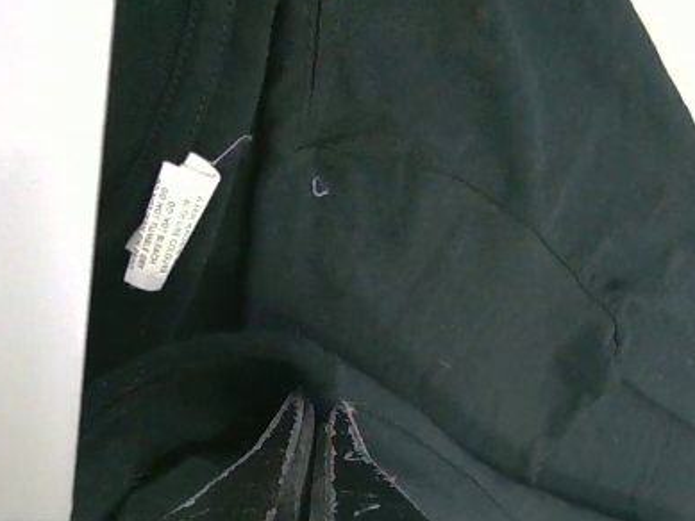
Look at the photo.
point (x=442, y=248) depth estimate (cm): 24.0
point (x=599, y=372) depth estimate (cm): 33.4
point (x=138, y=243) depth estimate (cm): 16.2
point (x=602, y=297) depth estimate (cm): 32.0
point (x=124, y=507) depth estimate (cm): 17.3
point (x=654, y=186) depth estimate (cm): 31.2
